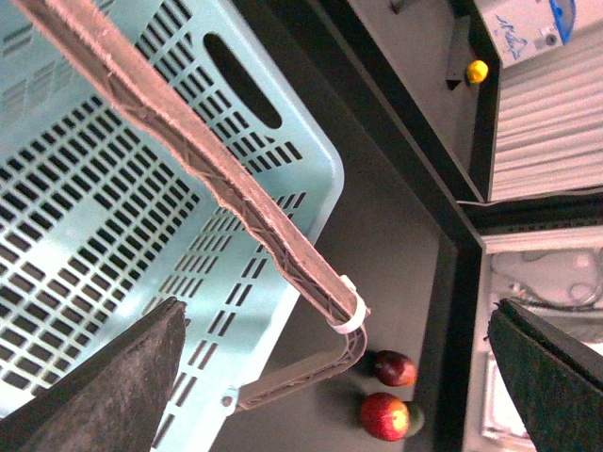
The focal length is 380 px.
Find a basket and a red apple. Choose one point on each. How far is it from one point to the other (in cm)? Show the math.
Basket: pixel (111, 231), depth ≈ 40.3 cm
Red apple: pixel (383, 413), depth ≈ 63.9 cm
Offset across the image ≈ 46.6 cm
Depth offset = 63.9 - 40.3 = 23.6 cm
Total distance = √(offset across the image² + depth offset²) = √(46.6² + 23.6²) = 52.2 cm
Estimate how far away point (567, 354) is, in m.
0.075
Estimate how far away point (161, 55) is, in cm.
37.5
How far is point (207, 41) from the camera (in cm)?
34.9
